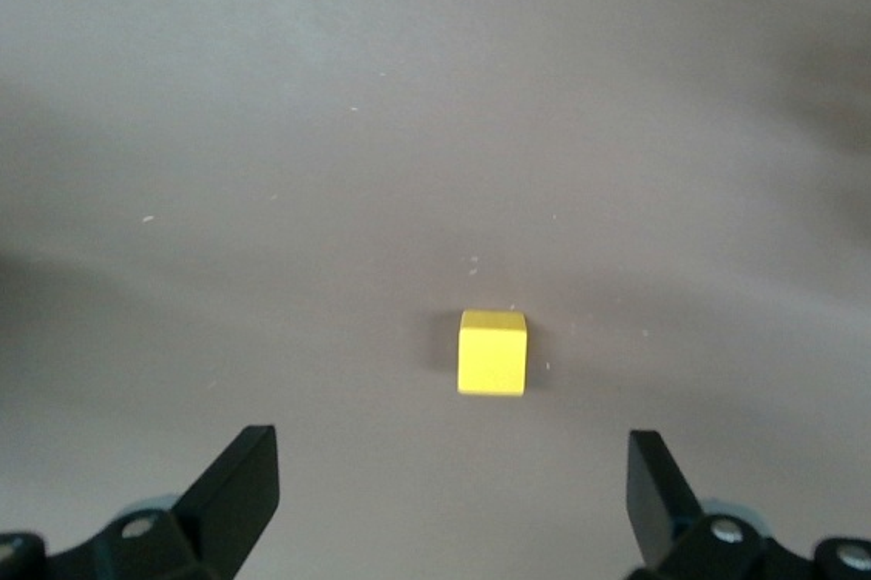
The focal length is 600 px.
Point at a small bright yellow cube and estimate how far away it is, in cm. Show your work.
Pixel: (491, 333)
Edges: (491, 393), (493, 311)
Size in the image = sqrt((493 - 491)**2 + (393 - 311)**2) = 82 px
True size ~ 6.2 cm
Distance = focal length * true size / size in the image = 600 * 6.2 / 82 = 45.4 cm
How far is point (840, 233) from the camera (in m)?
0.473
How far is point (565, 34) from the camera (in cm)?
45.2
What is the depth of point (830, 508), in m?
0.512
